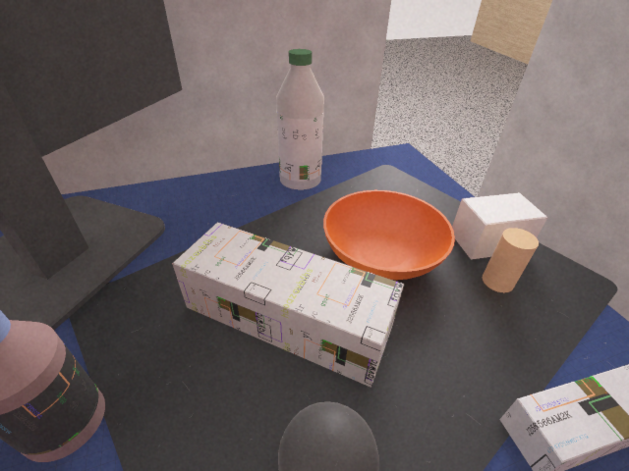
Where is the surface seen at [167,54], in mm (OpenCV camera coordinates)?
(-205, -253, 495)

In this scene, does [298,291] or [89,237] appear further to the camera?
[89,237]

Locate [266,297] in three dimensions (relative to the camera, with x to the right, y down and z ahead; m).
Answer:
(-0.040, 0.052, 0.298)

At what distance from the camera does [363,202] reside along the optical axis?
0.472 m

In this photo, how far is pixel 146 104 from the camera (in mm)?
483

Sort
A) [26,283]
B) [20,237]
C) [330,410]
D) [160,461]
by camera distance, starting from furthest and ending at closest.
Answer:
[26,283] > [20,237] > [160,461] > [330,410]

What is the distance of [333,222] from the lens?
1.454 feet

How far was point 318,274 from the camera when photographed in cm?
32.1

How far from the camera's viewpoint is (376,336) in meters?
0.272

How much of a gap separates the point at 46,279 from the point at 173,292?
137mm

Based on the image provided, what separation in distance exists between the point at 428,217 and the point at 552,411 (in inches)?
9.66

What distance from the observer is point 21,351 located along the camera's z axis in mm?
214

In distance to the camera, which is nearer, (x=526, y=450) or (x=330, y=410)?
(x=330, y=410)

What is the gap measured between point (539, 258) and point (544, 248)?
0.025 m

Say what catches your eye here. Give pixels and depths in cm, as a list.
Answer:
- block (491,220): 40.5 cm
- cylinder (509,259): 36.8 cm
- bottle (300,124): 48.1 cm
- box (291,299): 29.7 cm

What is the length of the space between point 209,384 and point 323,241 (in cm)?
21.6

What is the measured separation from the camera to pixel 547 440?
24.5 cm

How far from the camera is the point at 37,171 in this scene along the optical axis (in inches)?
13.59
